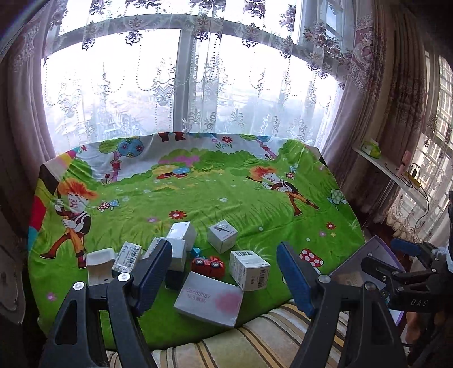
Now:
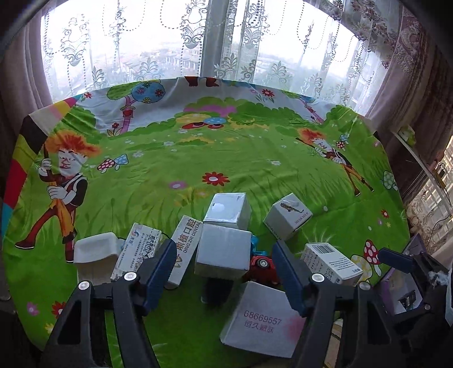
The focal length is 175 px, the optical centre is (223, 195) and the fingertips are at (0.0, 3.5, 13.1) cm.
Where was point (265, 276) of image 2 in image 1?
[202, 270]
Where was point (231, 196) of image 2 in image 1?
[182, 223]
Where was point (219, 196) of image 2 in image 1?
[176, 224]
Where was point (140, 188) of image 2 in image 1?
[128, 222]
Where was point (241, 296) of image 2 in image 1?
[185, 280]
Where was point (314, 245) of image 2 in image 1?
[237, 251]
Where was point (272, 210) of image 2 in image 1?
[209, 231]
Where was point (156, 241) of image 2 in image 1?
[138, 251]
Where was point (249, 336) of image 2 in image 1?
[189, 303]
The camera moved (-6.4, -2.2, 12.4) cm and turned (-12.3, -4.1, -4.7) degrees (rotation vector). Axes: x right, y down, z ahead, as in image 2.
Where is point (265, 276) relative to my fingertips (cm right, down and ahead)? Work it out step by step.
Same point in image 1: (202, 270)
Lens distortion: too large to triangulate
Estimated depth ≈ 15.9 cm
Right of the camera ≈ 4.3 cm
Down from the camera ≈ 8.1 cm
From the fingertips = (right, down, depth) - fingertips = (4.3, 8.1, 15.9) - (0.0, 3.5, 13.1) = (4.3, 4.6, 2.8) cm
Between the fingers? no
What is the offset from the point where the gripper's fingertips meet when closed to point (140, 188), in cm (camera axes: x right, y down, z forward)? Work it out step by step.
Same point in image 1: (128, 222)
Lens distortion: too large to triangulate
Estimated depth ≈ 24.0 cm
Right of the camera ≈ -12.4 cm
Down from the camera ≈ -1.1 cm
From the fingertips = (right, down, depth) - fingertips = (-12.4, -1.1, 24.0) - (0.0, 3.5, 13.1) = (-12.4, -4.6, 10.9) cm
Between the fingers? no
